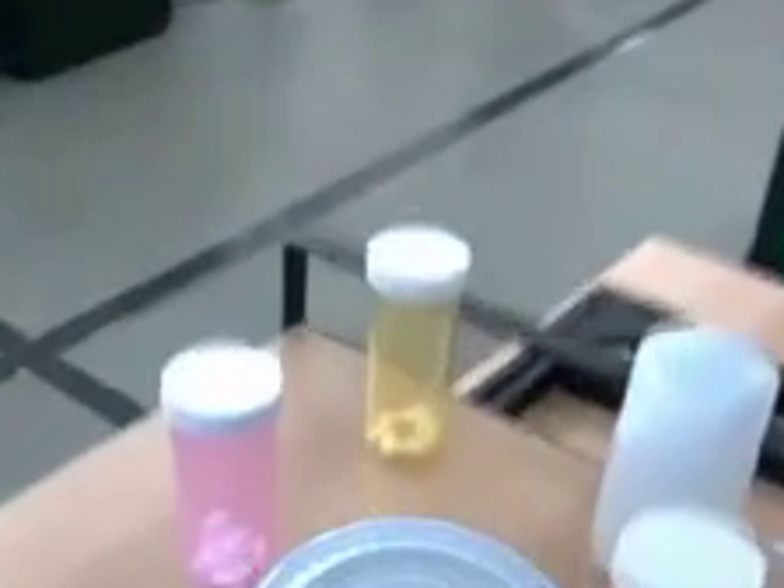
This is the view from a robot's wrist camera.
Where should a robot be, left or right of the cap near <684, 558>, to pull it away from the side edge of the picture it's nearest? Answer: left
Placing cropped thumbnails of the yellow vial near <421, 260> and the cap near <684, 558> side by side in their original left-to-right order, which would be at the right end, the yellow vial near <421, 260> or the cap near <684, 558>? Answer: the cap
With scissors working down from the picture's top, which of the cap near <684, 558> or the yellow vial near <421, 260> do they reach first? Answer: the yellow vial
